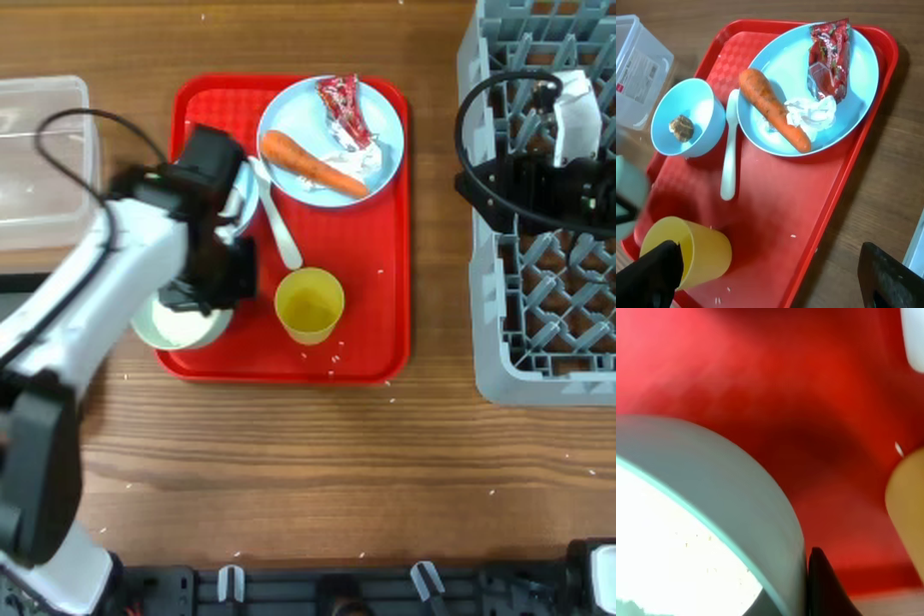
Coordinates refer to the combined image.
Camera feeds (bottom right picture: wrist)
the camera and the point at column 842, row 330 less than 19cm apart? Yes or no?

yes

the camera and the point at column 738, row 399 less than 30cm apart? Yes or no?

yes

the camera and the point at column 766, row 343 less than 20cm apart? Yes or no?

yes

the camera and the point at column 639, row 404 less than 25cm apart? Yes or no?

yes

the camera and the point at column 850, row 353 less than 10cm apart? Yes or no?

no

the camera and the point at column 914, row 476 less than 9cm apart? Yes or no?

no

